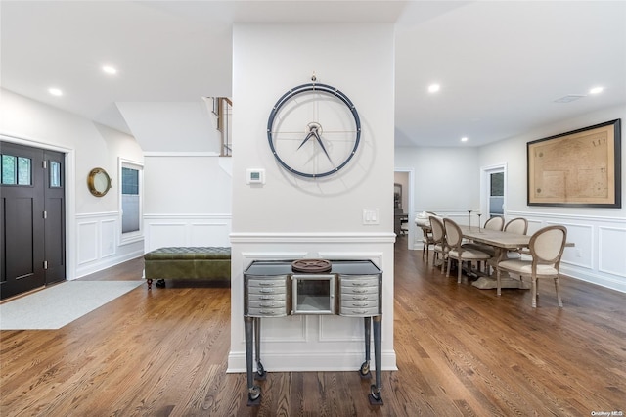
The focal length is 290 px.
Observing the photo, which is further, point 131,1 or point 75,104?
point 75,104

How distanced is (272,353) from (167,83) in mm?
3144

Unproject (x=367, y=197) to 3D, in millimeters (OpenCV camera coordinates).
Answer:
(405, -84, 2186)

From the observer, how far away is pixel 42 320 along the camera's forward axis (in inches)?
121

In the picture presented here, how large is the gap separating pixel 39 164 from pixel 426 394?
212 inches

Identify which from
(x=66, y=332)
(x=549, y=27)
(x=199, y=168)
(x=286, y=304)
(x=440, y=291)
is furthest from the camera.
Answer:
(x=199, y=168)

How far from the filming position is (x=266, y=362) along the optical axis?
2.17m

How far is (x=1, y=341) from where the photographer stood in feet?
8.61

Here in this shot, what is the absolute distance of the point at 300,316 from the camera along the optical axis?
2188 mm

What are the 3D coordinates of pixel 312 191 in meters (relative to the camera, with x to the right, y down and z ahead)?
(0.00, -0.13, 2.19)

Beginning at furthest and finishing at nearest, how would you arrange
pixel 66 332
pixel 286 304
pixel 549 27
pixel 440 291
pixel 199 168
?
pixel 199 168, pixel 440 291, pixel 66 332, pixel 549 27, pixel 286 304

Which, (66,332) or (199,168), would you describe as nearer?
(66,332)

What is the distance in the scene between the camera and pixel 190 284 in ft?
14.5

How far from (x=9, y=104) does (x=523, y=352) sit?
20.3ft

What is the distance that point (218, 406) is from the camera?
1.82m

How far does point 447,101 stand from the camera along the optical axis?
13.1ft

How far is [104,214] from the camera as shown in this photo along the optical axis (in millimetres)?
5250

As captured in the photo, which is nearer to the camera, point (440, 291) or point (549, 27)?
point (549, 27)

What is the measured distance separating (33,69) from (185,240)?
298 centimetres

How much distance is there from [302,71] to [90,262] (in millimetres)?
5010

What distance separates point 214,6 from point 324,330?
7.90 ft

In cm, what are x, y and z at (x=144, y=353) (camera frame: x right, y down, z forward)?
(-140, 120, 243)

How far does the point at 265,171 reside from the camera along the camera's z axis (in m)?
2.17
